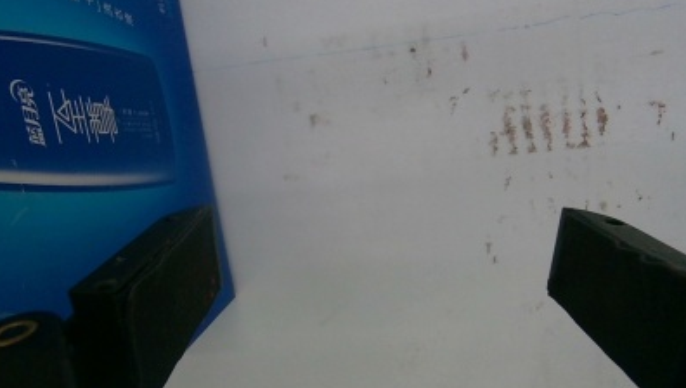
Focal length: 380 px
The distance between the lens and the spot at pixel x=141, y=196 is 18.0 cm.
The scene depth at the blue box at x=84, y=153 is 14.8 cm.
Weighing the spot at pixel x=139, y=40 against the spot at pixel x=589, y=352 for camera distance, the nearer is the spot at pixel x=139, y=40.
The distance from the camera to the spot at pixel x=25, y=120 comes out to 12.4 cm.
